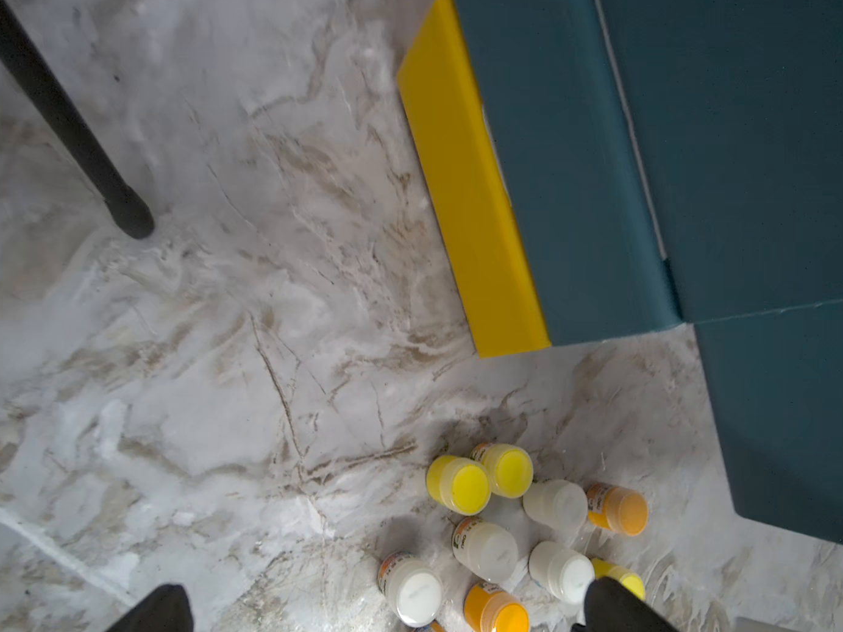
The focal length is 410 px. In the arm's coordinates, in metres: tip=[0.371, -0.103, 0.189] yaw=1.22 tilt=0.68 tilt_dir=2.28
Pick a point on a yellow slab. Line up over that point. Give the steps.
Yellow slab: at (436, 75)
Where the gripper would land: (282, 487)
Error right in the picture ≈ 0.078 m
Error up in the picture ≈ 0.240 m
Picture right, in the arm's axes = (cos(yaw), sin(yaw)) = (cos(1.22), sin(1.22)) = (0.344, 0.939)
Picture up, in the arm's axes = (-sin(yaw), cos(yaw)) = (-0.939, 0.344)
Move = error right · picture right + error up · picture up = 0.078 · (0.344, 0.939) + 0.240 · (-0.939, 0.344) = (-0.199, 0.156) m
New position = tip + move = (0.371, -0.103) + (-0.199, 0.156) = (0.172, 0.053) m
Length of the move = √((-0.199)² + 0.156²) = 0.253 m
Lined up before moving (within 0.02 m)? 0.253 ≥ 0.02, so no
